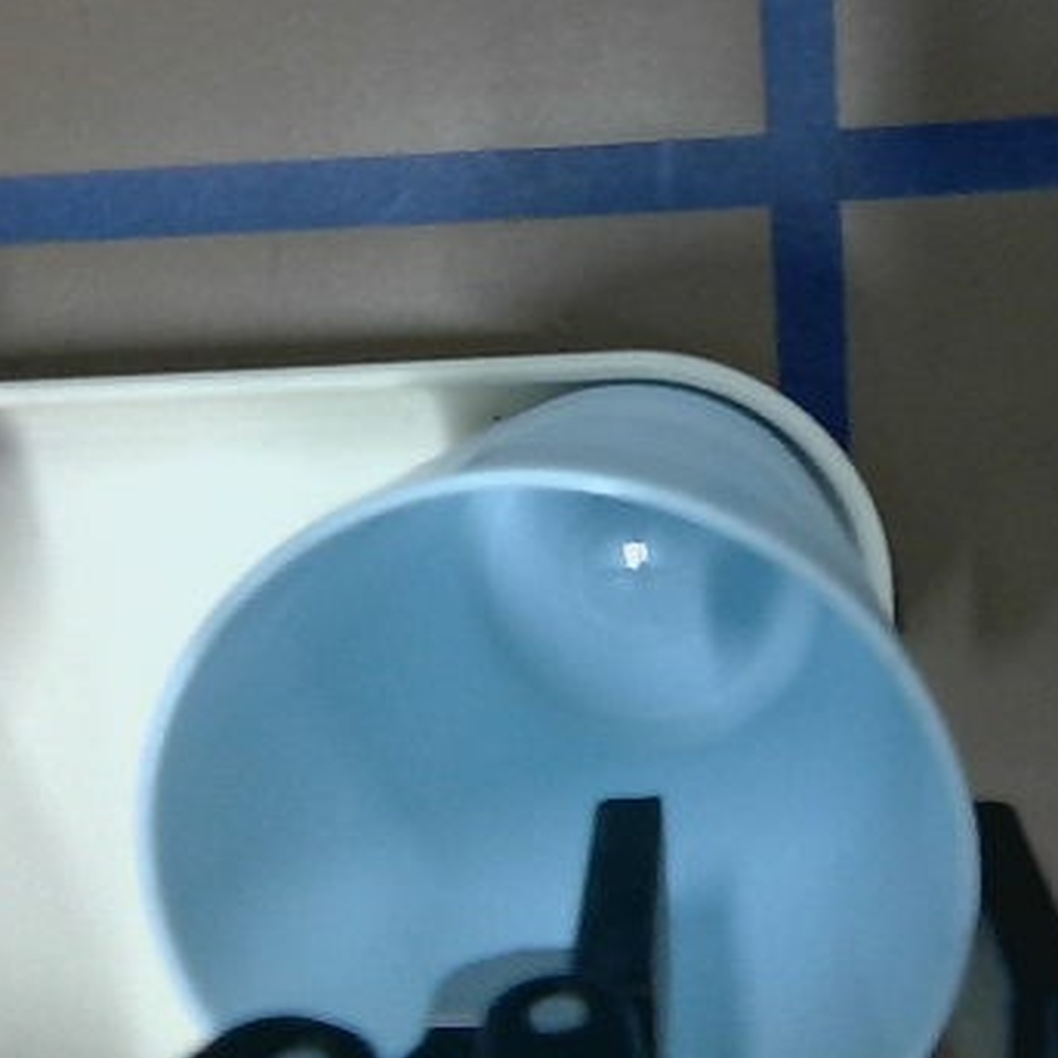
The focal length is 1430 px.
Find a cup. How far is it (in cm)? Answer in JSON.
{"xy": [615, 599], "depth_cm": 21.2}
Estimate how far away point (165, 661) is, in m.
0.219
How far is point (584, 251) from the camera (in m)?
0.203
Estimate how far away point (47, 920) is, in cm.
23.1
